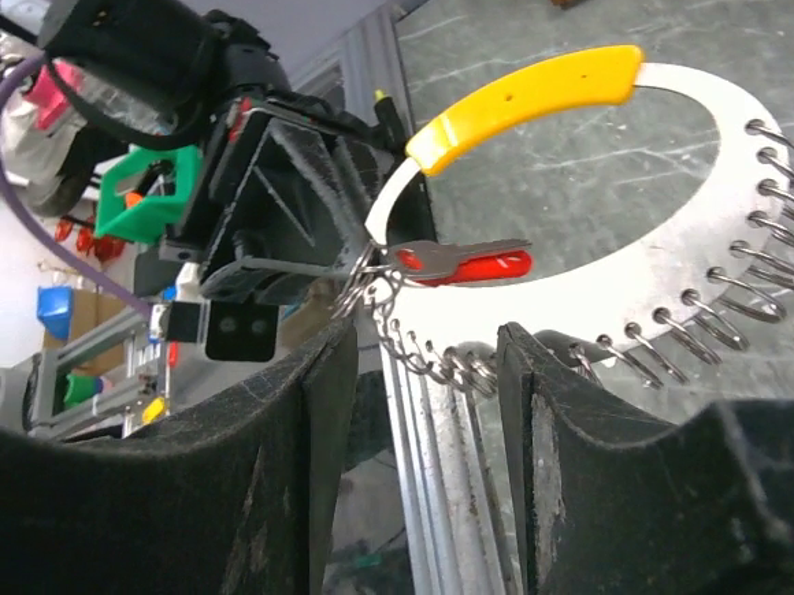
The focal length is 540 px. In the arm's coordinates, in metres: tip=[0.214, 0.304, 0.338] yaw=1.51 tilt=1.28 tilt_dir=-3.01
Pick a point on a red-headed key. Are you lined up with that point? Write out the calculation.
Red-headed key: at (459, 264)
Where the gripper would land, going straight down: (469, 335)
Gap right in the image ~ -0.008 m
Gap up in the image ~ 0.026 m
Image right, in the arm's axes = (cos(yaw), sin(yaw)) = (cos(1.51), sin(1.51)) = (0.061, 0.998)
Image up, in the arm's axes = (-sin(yaw), cos(yaw)) = (-0.998, 0.061)
Move = gap right * image right + gap up * image up = -0.008 * (0.061, 0.998) + 0.026 * (-0.998, 0.061) = (-0.026, -0.006) m
New position = tip + move = (0.214, 0.304) + (-0.026, -0.006) = (0.188, 0.298) m
Distance to move = sqrt((-0.026)**2 + (-0.006)**2) = 0.027 m
Lined up (within 0.02 m)? 0.027 >= 0.02, so no
